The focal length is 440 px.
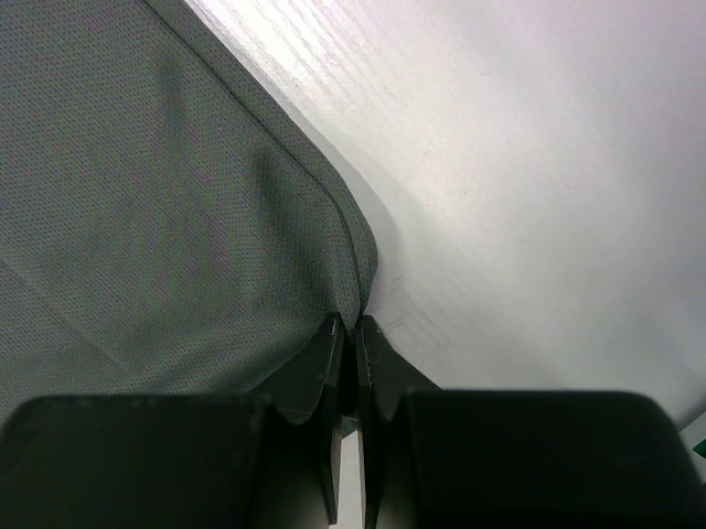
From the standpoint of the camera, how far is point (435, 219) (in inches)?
5.74

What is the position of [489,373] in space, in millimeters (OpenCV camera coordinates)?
(51, 40, 158)

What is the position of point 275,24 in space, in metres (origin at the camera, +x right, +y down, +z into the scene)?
(-0.022, -0.072, 0.131)

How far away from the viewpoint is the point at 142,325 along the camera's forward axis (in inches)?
5.98

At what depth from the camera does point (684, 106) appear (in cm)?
14.1

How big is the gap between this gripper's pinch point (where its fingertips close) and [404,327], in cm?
2.0

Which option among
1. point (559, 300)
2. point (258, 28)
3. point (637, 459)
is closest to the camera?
point (637, 459)

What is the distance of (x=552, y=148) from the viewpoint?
0.142 metres

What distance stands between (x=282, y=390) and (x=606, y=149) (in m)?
0.131

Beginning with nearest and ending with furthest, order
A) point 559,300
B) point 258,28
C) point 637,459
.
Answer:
point 637,459 → point 258,28 → point 559,300

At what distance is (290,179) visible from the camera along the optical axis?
0.141 m

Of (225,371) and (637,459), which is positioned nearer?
(637,459)

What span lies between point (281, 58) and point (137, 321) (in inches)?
3.96

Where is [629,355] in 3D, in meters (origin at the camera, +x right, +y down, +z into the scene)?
(0.103, 0.034, 0.159)

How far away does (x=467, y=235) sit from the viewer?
0.147 meters

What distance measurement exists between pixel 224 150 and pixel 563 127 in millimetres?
110

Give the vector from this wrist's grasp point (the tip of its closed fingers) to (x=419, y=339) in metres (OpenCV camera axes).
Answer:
(0.025, 0.007, 0.005)

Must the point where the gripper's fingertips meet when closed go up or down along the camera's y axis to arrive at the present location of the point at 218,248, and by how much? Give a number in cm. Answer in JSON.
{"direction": "up", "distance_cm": 2.6}

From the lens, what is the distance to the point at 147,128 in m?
0.137

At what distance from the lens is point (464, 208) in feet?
0.477

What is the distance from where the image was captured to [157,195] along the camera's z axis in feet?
0.466

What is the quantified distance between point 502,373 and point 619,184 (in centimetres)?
7.7

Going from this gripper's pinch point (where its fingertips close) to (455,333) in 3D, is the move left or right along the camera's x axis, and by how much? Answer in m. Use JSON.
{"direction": "right", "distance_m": 0.038}

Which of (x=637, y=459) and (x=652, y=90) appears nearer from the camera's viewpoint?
(x=637, y=459)

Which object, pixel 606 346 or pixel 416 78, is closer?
pixel 416 78

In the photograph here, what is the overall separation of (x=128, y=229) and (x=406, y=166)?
0.095 meters

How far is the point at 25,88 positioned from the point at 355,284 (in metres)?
0.118
